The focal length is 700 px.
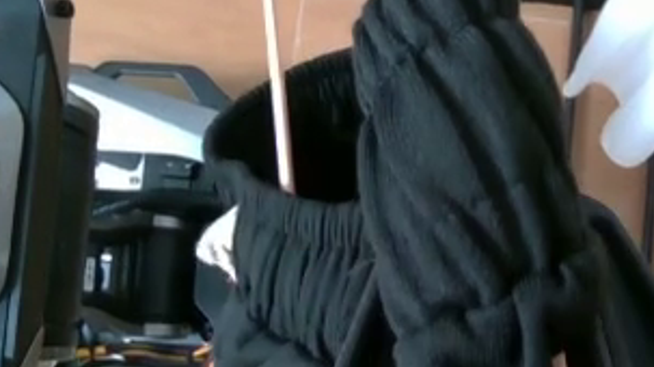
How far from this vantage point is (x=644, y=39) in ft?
2.367

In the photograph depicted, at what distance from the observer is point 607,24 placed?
0.709 meters

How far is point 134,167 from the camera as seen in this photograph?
1044mm

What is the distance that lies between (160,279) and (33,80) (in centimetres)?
71.0

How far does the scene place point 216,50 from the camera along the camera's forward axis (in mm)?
1315

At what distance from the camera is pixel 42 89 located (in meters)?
0.370

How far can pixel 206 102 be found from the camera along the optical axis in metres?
1.068

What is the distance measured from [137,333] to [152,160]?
0.790 ft

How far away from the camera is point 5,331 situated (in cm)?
35.8

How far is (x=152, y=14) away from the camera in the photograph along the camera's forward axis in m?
1.337

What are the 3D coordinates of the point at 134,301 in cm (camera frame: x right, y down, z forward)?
(-26.7, 16.9, 104.5)

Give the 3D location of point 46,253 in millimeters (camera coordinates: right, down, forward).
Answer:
(-140, 37, 383)

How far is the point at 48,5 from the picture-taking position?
1.232ft

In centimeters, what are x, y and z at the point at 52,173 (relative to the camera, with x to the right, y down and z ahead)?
(-13.6, -0.4, 38.5)
